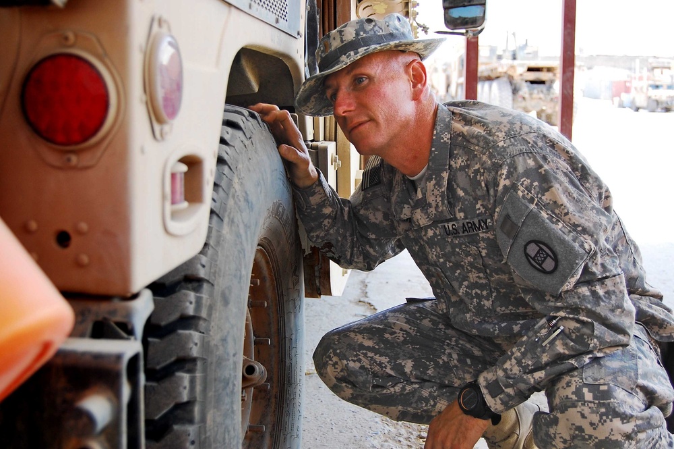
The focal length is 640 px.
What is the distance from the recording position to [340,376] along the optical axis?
1.95 metres

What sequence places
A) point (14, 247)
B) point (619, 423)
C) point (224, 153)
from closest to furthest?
point (14, 247) < point (224, 153) < point (619, 423)

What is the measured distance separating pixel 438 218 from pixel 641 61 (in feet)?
77.5

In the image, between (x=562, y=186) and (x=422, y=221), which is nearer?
(x=562, y=186)

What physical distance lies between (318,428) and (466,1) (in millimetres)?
1636

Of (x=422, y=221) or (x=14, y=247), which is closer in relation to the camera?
(x=14, y=247)

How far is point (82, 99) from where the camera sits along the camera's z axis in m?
0.77

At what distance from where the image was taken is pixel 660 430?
1621 mm

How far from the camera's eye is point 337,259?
204 cm

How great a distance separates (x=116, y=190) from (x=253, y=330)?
0.93 metres

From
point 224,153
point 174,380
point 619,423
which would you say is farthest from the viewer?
point 619,423

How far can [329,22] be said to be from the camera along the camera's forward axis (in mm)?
2531

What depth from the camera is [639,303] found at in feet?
6.07

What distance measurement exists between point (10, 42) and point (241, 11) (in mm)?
488

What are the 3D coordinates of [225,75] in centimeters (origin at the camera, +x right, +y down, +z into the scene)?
(-19, -25, 109)

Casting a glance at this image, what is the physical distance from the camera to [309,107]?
1.86 metres

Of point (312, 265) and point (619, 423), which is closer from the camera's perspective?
point (619, 423)

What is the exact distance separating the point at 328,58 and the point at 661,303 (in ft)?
4.01

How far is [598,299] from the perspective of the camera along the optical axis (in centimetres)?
153

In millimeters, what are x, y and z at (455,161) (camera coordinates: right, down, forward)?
(325, -172, 1762)

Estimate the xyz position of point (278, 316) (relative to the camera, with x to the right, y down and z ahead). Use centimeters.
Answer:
(-15, 24, 165)

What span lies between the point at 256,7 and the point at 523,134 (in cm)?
79

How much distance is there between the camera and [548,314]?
160 cm
